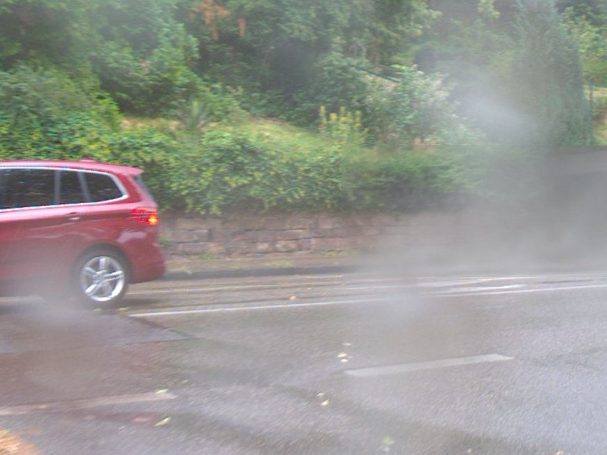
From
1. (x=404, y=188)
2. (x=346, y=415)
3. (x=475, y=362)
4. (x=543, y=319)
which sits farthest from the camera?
(x=404, y=188)

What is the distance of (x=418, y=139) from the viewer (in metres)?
24.9

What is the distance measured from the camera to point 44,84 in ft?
65.7

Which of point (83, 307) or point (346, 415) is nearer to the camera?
point (346, 415)

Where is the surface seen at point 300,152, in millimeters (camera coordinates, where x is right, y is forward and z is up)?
(-50, 22661, 1447)

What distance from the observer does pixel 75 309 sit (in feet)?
40.8

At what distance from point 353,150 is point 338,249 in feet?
6.45

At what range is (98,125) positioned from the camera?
2021 centimetres

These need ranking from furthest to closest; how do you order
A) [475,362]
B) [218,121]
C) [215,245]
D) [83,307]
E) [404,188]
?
[218,121]
[404,188]
[215,245]
[83,307]
[475,362]

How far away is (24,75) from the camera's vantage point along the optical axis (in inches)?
786

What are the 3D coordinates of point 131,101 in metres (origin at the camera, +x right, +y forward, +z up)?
(-3.81, 25.00, 2.67)

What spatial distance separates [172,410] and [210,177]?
1432 centimetres

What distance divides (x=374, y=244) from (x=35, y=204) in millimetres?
12417

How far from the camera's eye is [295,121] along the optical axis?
2798 cm

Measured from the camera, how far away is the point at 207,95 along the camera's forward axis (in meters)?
26.1

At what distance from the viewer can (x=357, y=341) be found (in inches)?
384

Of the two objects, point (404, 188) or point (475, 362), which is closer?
point (475, 362)

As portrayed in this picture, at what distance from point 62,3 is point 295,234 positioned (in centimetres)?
627

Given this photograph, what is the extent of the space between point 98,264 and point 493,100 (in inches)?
787

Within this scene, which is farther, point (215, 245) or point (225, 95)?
point (225, 95)

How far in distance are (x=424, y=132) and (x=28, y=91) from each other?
9273mm

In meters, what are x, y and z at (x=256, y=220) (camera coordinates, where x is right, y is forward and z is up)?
(-0.92, 22.19, 0.13)

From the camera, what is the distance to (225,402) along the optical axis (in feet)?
24.5
